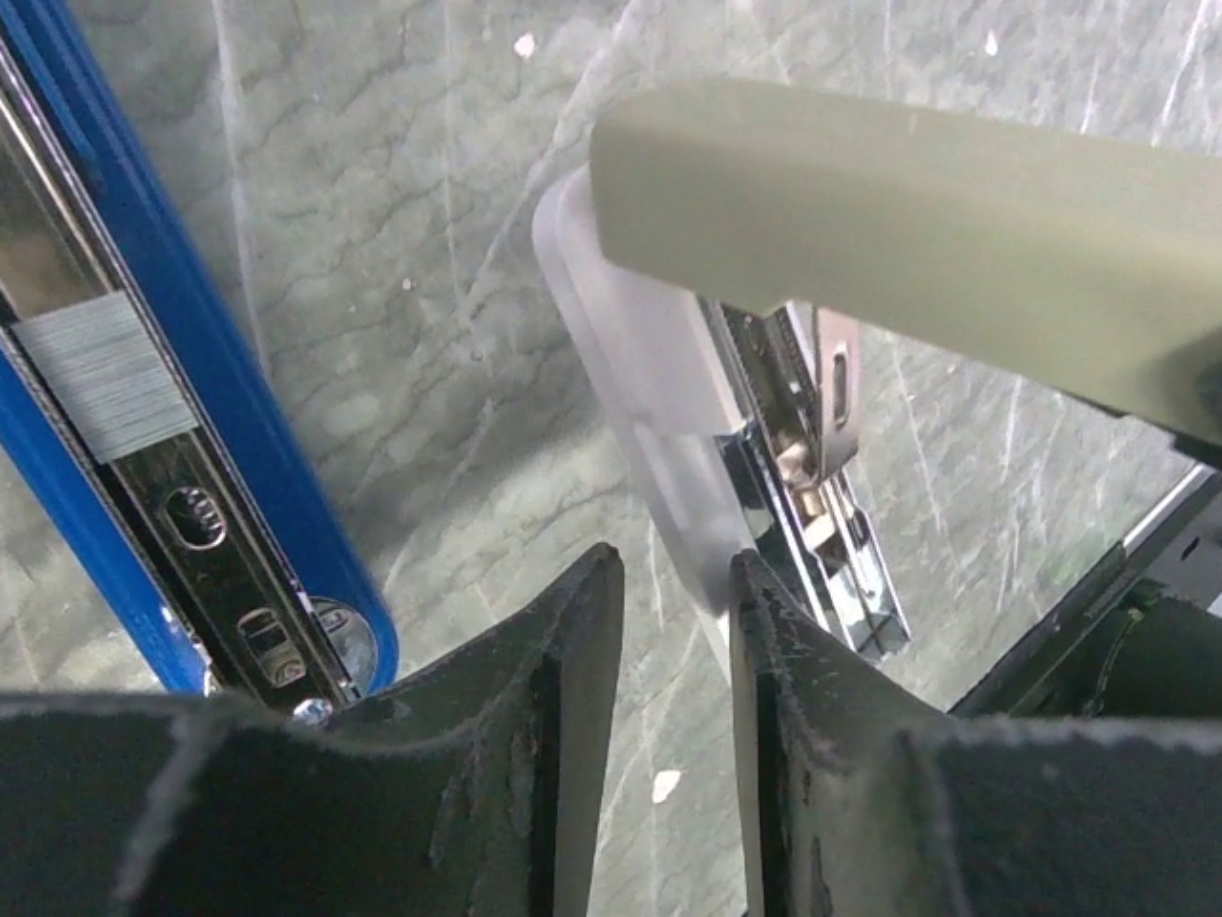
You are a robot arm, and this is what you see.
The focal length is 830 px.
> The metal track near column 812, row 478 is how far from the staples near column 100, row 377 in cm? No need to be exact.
10 centimeters
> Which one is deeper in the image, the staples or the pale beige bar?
the staples
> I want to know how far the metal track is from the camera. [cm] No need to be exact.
14 centimeters
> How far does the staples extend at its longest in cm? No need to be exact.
2 centimeters
